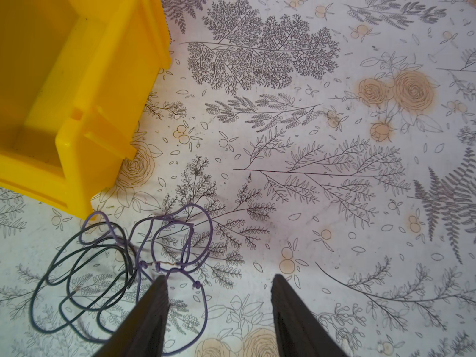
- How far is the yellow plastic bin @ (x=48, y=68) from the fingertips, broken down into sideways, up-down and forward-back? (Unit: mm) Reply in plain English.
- To bring the fingertips to the yellow plastic bin @ (x=48, y=68), the gripper must move 167 mm left, 87 mm up and 150 mm forward.
